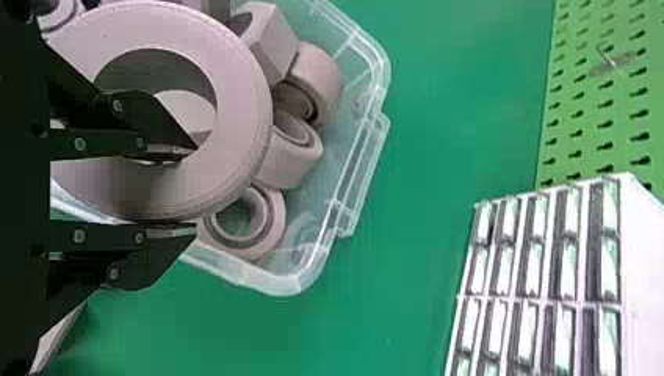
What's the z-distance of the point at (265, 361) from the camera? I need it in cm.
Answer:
37.4 cm.
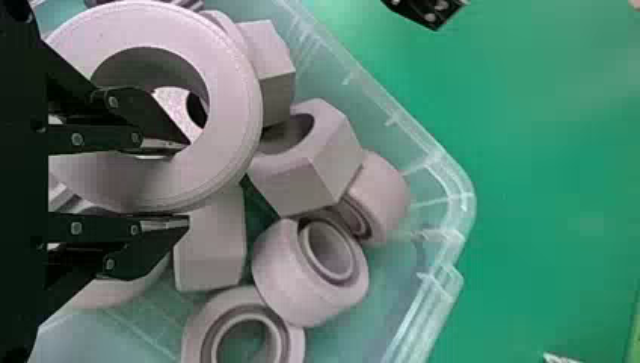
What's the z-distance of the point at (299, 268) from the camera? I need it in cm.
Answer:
24.4 cm.
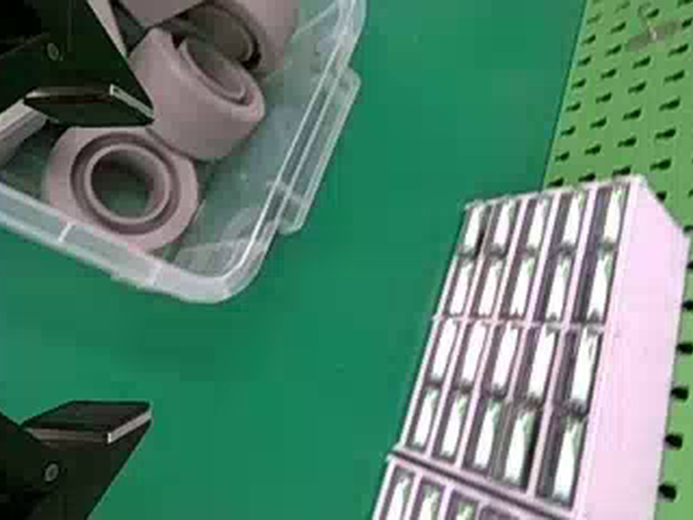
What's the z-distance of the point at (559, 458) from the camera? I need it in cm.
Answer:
39.1 cm.
